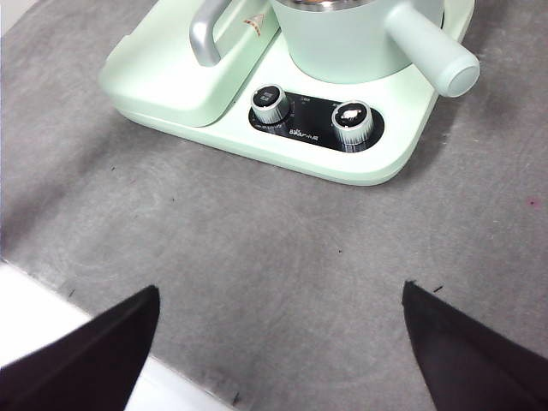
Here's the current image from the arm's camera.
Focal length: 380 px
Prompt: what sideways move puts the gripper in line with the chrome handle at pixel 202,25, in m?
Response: Left 0.073 metres.

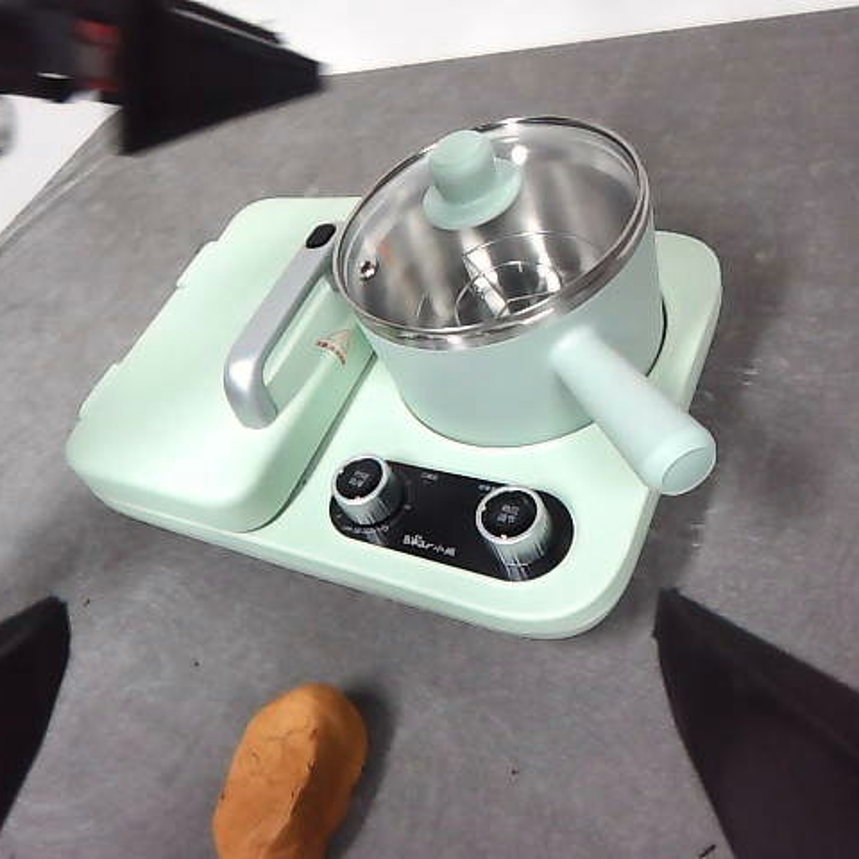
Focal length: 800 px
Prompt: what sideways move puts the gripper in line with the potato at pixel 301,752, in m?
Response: Left 0.028 metres.

